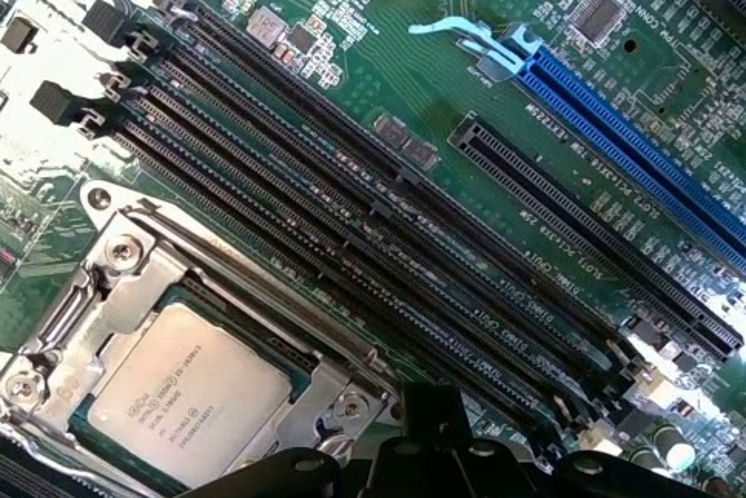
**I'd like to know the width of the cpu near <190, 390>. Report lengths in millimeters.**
Approximately 37 mm

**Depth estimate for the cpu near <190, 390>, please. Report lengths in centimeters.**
Approximately 15 cm

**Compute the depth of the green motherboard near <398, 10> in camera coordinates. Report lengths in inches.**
Approximately 5 in

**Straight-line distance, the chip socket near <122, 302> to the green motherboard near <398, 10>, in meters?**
Approximately 0.09 m

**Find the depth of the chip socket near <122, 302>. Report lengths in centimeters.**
Approximately 15 cm

